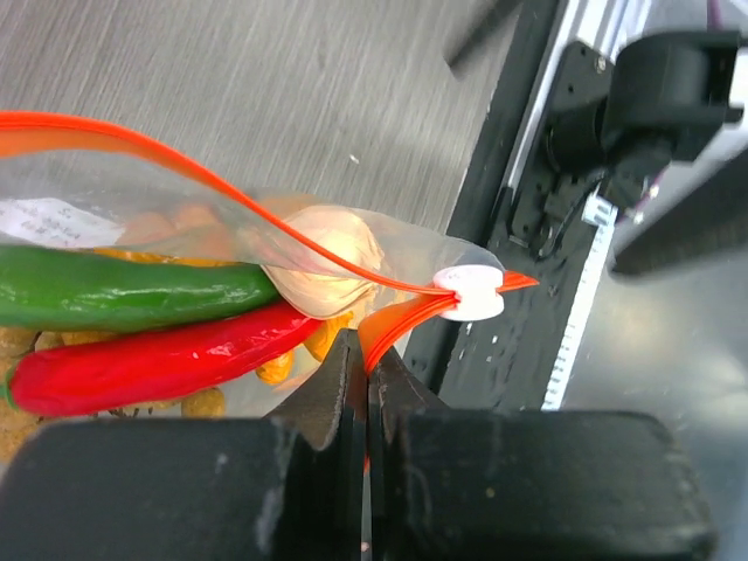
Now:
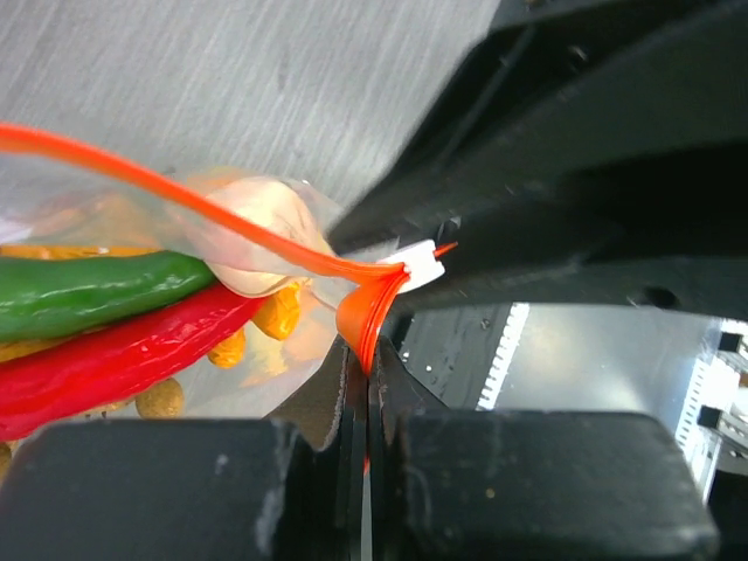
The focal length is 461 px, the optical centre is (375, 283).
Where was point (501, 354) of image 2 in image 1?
[574, 323]
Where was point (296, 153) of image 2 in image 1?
[341, 130]
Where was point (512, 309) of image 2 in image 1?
[583, 274]
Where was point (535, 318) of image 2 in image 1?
[610, 286]
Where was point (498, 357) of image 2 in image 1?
[570, 325]
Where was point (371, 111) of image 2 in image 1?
[414, 80]
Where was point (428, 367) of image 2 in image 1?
[493, 339]
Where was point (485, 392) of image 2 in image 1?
[558, 362]
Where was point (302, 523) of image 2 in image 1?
on the gripper
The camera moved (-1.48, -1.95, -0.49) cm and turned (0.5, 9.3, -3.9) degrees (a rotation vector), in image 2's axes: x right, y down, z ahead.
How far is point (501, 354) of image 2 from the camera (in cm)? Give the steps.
Match in image 1: (574, 323)
Lens distortion: small
Without the rotation = (574, 323) rotated by (-0.5, -9.3, 3.9) degrees = (487, 335)
Shift in y = 335 - 354 = -19 px
Pixels from centre = 335 - 283 = 52 px
Depth = (focal length * move down - pixels from centre * move ahead) / shift = (461 * (-1.95) - 52 * (-0.49)) / (-19) = (-898.95 - (-25.48)) / (-19) = -873.47 / (-19) = 46.0 cm
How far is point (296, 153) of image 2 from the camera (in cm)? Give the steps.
Match in image 1: (341, 130)
Lens distortion: small
Without the rotation = (341, 130) rotated by (-0.5, -9.3, 3.9) degrees = (275, 126)
Shift in y = 126 - 153 = -27 px
Pixels from centre = 126 - 283 = -157 px
Depth = (focal length * move down - pixels from centre * move ahead) / shift = (461 * (-1.95) - (-157) * (-0.49)) / (-27) = (-898.95 - 76.93) / (-27) = -975.88 / (-27) = 36.1 cm
